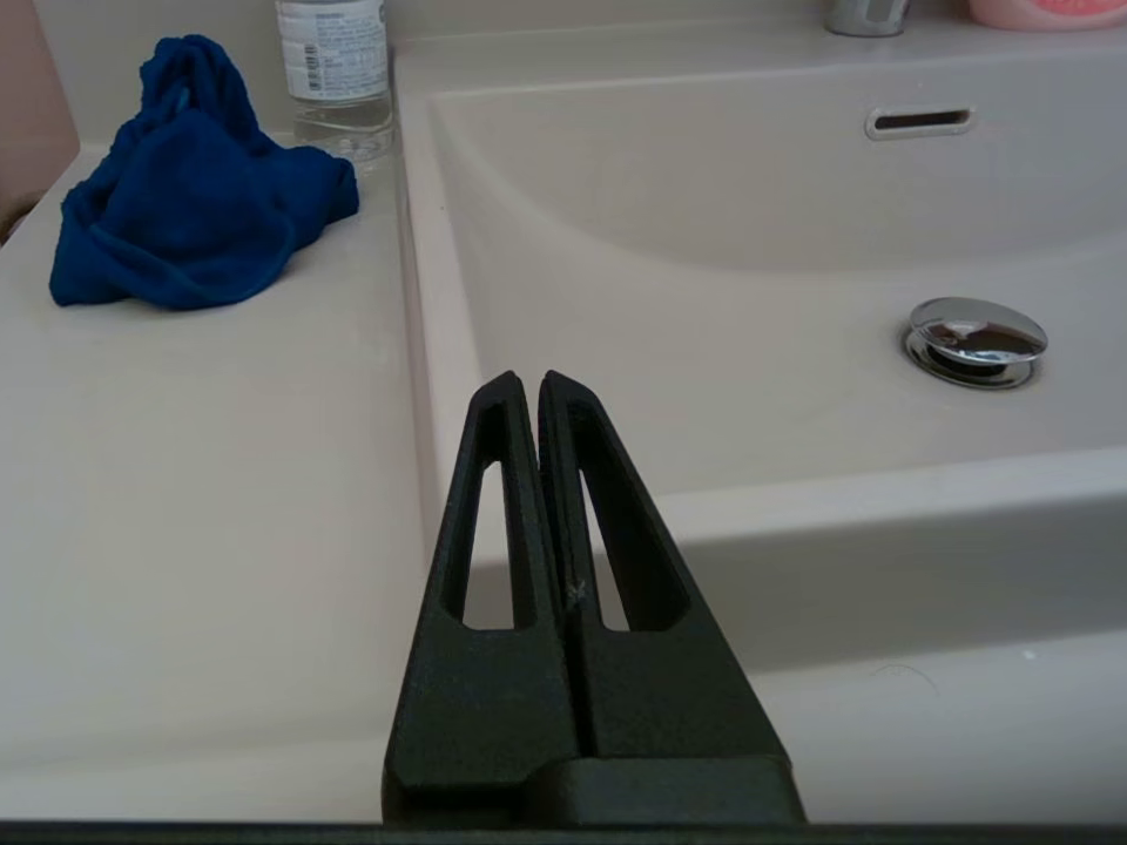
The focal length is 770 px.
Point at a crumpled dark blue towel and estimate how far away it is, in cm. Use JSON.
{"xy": [191, 205], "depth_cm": 35.0}
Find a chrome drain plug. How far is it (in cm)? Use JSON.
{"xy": [977, 340], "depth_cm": 41.2}
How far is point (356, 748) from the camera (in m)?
0.19
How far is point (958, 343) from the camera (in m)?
0.41
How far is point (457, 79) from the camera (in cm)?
44.4
